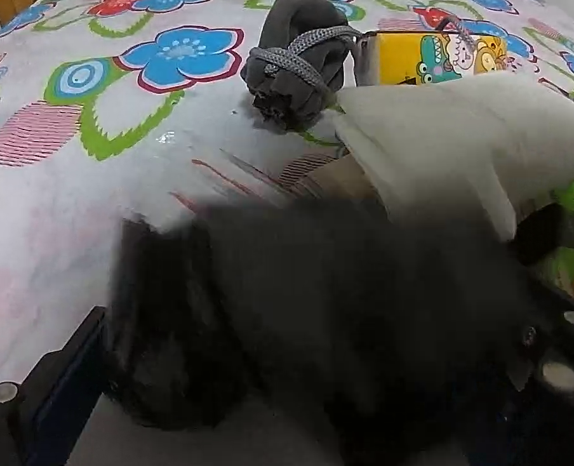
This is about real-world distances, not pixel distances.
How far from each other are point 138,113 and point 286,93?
3.19 inches

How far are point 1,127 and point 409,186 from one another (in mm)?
217

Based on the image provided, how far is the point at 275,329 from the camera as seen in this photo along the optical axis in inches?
2.99

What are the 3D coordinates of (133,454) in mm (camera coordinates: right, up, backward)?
(-42, -64, -92)

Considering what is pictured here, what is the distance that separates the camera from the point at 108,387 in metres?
0.091

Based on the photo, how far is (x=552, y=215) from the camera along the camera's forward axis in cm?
10.7

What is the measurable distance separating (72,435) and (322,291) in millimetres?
63

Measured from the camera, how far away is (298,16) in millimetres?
147

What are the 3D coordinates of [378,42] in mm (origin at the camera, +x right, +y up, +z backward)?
(37, 74, -137)

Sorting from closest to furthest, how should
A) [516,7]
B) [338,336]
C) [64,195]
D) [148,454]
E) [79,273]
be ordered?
[338,336], [148,454], [79,273], [64,195], [516,7]

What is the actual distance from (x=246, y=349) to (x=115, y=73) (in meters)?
0.202

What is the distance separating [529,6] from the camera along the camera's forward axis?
379mm

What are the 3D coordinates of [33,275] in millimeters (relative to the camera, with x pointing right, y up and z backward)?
(-94, -18, -124)

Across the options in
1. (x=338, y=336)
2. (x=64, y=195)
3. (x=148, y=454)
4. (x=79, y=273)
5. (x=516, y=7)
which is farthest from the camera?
(x=516, y=7)

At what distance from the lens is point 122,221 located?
142 mm

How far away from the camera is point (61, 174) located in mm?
156

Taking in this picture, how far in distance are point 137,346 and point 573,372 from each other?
0.290ft

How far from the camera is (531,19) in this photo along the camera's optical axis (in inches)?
13.34

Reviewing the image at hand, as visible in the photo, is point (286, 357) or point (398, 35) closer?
point (286, 357)

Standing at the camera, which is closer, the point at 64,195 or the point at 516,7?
the point at 64,195

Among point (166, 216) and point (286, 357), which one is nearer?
point (286, 357)

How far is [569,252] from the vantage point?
98mm

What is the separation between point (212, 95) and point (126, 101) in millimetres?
48
